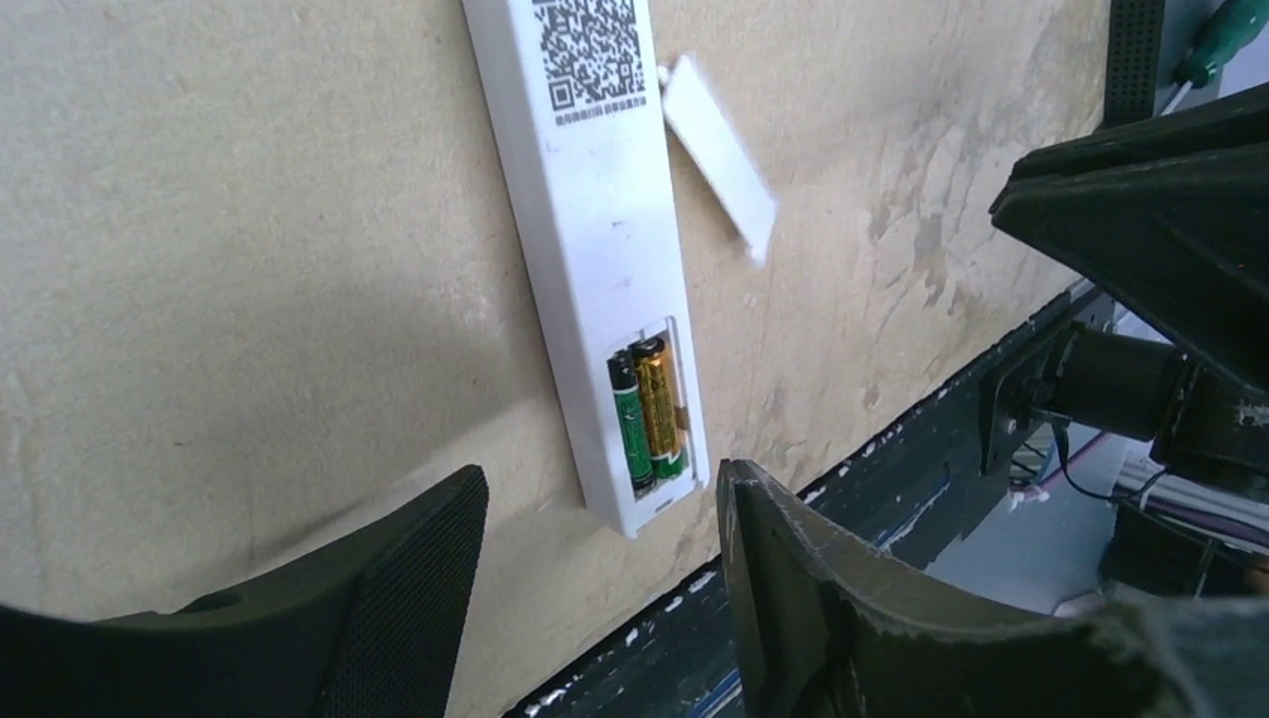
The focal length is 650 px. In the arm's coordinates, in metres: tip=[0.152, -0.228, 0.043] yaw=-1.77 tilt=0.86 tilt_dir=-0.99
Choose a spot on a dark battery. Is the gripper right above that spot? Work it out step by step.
Dark battery: pixel (623, 377)
Going straight down, the gripper lands at: (529, 425)
Gap right in the picture ≈ 0.016 m
Gap up in the picture ≈ 0.016 m
Picture right, in the arm's axes = (cos(yaw), sin(yaw)) = (cos(-1.77), sin(-1.77)) = (-0.198, -0.980)
Picture up, in the arm's axes = (-sin(yaw), cos(yaw)) = (0.980, -0.198)
Move = gap right * picture right + gap up * picture up = 0.016 * (-0.198, -0.980) + 0.016 * (0.980, -0.198) = (0.013, -0.019) m
Goal = tip + move = (0.152, -0.228) + (0.013, -0.019) = (0.165, -0.247) m
Length of the move = sqrt(0.013^2 + (-0.019)^2) = 0.023 m
Lined up (within 0.02 m)? 0.023 >= 0.02, so no
